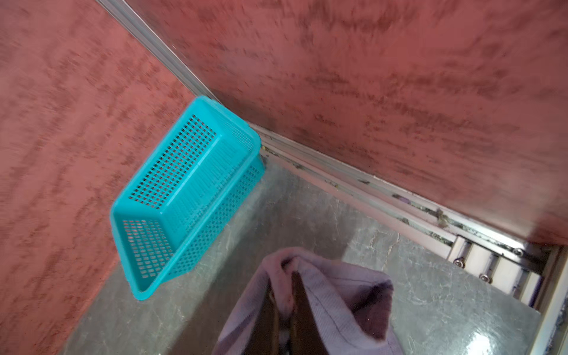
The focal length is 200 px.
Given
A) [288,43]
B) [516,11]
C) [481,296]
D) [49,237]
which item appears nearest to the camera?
[516,11]

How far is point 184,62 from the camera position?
49.4 cm

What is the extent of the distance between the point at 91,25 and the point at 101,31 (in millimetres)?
14

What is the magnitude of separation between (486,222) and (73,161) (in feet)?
2.55

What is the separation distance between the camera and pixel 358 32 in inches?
6.32

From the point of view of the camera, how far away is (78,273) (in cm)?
52.1

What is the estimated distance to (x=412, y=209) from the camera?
1.163 feet

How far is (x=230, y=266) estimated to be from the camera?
416mm

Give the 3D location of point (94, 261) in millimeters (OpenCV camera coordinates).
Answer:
(-503, 226, 540)

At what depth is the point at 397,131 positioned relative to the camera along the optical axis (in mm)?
241

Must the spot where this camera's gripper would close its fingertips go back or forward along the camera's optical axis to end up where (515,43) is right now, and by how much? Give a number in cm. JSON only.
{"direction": "forward", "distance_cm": 1.8}

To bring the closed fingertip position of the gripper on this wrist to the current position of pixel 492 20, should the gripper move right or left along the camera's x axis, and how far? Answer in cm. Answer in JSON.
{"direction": "right", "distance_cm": 11.8}

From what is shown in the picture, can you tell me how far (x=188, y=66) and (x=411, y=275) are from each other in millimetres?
605

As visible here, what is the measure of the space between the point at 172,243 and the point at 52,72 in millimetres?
388

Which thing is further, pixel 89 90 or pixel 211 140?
pixel 211 140

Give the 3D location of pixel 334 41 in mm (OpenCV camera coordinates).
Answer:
(49, -111, 182)

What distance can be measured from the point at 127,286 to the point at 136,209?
191 mm

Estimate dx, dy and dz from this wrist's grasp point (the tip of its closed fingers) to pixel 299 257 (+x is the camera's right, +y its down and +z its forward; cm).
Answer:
(1.1, -1.0, 0.7)

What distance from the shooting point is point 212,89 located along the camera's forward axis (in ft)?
1.81

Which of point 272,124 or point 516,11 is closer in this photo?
point 516,11

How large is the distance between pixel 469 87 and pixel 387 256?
245 millimetres

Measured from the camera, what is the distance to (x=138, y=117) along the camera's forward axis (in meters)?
0.49

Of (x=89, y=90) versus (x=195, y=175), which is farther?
(x=195, y=175)

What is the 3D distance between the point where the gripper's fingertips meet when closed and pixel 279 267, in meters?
0.008

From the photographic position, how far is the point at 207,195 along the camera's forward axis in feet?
1.66

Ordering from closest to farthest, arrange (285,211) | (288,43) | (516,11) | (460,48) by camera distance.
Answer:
(516,11)
(460,48)
(288,43)
(285,211)

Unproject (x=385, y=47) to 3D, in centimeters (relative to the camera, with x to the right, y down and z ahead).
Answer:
(8.3, -9.2, 15.8)
